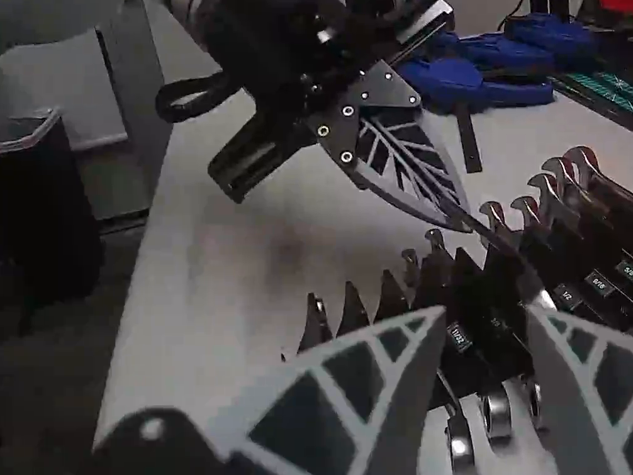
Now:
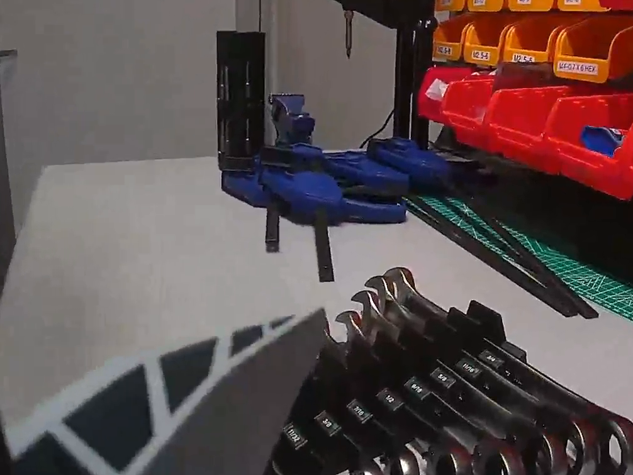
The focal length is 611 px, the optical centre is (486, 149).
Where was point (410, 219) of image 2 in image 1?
[559, 98]
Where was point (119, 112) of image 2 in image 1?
hidden
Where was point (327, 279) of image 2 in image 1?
[475, 170]
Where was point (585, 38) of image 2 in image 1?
out of view
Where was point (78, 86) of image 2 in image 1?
hidden
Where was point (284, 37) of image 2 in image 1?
out of view
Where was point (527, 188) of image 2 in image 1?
out of view
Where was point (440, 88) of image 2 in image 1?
out of view
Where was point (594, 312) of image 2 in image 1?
out of view
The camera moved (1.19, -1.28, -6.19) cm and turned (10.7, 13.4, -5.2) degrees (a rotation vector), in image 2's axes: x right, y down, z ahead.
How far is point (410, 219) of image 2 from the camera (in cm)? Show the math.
In image 1: (559, 98)
Lens distortion: small
Corrected for the turn = (559, 98) rotated by (-10.7, -13.4, 5.2) degrees = (414, 213)
Shift in y = 213 − 219 = -6 px, too small to triangulate
Estimated depth ≈ 70.4 cm
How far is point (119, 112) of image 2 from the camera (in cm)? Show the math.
In image 1: hidden, so can't triangulate
Estimated depth ≈ 215.2 cm
